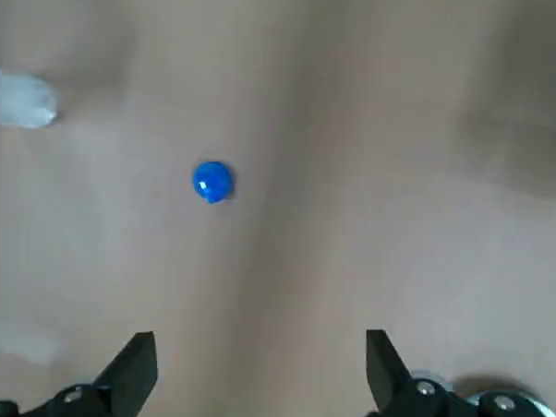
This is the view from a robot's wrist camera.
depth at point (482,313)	57.3 cm.
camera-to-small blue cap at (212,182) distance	56.7 cm.
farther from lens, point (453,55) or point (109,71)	Point (109,71).
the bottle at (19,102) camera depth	54.8 cm.
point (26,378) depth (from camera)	72.4 cm.
